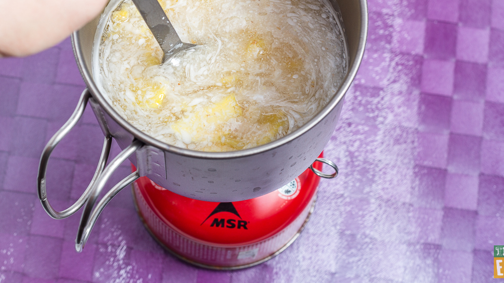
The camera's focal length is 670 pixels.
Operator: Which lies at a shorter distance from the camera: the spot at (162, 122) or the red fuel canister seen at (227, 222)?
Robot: The spot at (162, 122).
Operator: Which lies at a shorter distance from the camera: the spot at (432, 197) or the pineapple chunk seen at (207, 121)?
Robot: The pineapple chunk seen at (207, 121).
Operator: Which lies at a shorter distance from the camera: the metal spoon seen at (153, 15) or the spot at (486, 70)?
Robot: The metal spoon seen at (153, 15).
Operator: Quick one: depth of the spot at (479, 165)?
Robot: 41.0 cm.
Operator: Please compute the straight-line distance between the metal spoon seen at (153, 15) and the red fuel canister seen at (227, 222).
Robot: 11.7 cm.
